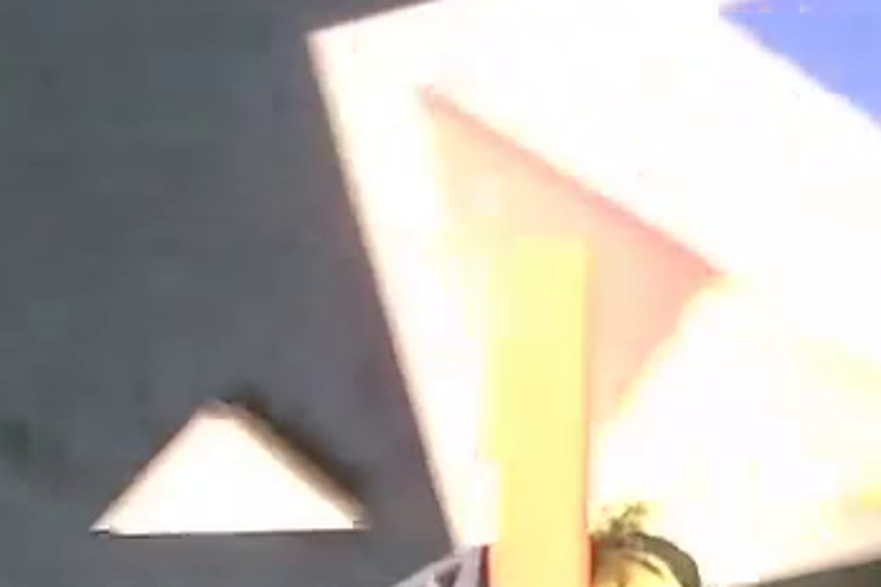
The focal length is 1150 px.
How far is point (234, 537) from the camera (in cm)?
23.3
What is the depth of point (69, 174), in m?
0.205
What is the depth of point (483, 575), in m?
0.123
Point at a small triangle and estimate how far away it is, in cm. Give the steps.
Pixel: (227, 476)
Opposite edges: (224, 404), (227, 532)
Apparent span = √((227 - 224)² + (532 - 404)²) = 128 px
Actual span ≈ 2.6 cm
Depth = focal length × actual span / apparent span = 1150 × 2.6 / 128 = 23.4 cm
